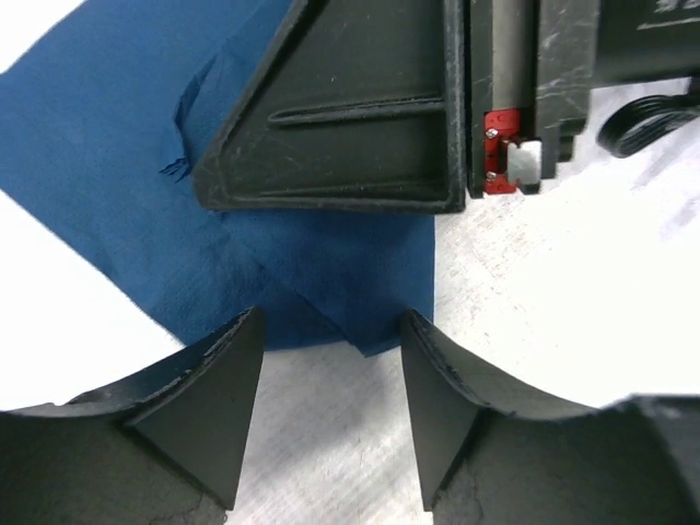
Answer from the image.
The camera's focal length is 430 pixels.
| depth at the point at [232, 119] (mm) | 119 |
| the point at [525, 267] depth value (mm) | 184 |
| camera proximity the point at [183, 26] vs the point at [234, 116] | point at [234, 116] |
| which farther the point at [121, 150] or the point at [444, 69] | point at [121, 150] |
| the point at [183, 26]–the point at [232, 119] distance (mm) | 63 |
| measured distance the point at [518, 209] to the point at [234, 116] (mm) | 125 |
